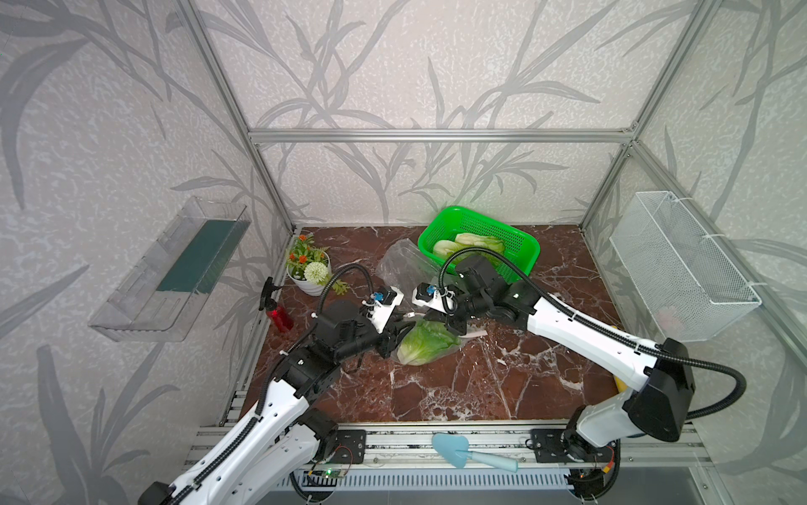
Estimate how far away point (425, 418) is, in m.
0.795
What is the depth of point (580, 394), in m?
0.833
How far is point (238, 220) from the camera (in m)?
0.738
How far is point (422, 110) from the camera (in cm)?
92.0
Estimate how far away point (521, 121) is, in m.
0.950
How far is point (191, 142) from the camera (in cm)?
75.9
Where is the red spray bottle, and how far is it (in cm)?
(283, 322), 91.6 cm
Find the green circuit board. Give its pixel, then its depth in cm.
(326, 473), 71.6 cm
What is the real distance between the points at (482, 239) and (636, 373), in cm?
68.9
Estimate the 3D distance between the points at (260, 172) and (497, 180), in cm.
81.6
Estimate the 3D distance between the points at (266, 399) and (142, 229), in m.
0.453
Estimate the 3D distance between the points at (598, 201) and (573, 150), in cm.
24.2
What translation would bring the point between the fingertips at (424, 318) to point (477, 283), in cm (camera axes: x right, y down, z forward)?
10.2, -9.8, -14.4
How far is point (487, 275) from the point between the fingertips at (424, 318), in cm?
22.7
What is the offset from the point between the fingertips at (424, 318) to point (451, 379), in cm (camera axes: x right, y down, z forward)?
7.6, 19.5, 11.9
